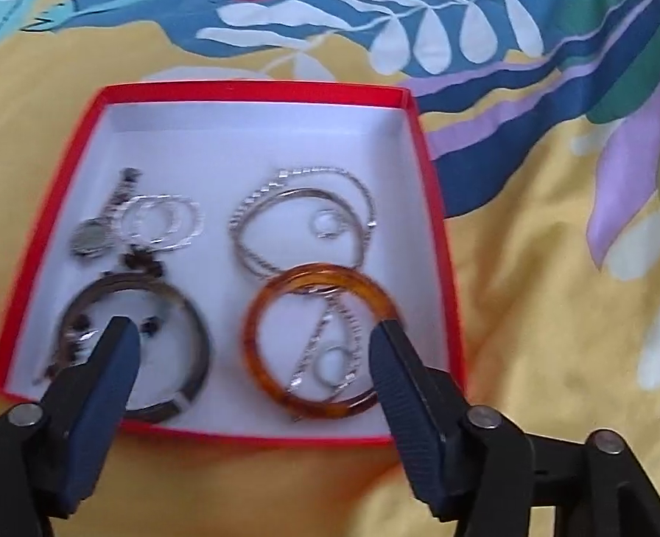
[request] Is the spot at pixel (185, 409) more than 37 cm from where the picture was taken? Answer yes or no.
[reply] no
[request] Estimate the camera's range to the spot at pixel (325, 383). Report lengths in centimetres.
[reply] About 20.9 cm.
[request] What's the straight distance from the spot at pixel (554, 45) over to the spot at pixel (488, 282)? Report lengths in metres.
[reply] roughly 0.272 m
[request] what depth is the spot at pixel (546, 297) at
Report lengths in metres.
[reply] 0.216 m or so.
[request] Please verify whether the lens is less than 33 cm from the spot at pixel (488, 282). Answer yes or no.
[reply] yes
